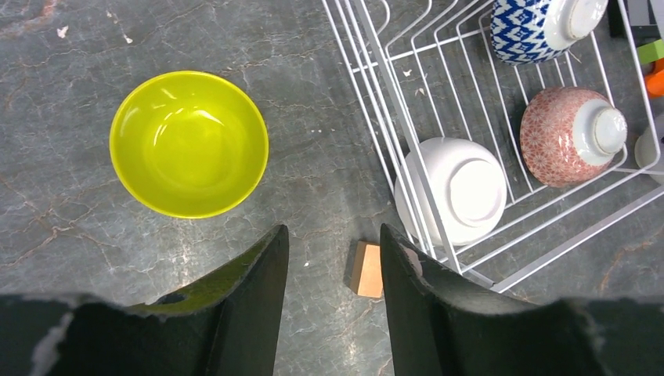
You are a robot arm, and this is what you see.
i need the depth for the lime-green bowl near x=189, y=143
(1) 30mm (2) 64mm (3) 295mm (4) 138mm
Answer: 3
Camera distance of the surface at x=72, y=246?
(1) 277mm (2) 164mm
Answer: 1
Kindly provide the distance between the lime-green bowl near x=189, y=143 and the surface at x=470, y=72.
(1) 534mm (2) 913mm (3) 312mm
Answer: 3
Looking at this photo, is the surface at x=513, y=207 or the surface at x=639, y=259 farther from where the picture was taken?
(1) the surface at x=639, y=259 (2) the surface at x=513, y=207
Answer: 1
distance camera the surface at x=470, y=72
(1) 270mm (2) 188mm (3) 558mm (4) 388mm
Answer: 4
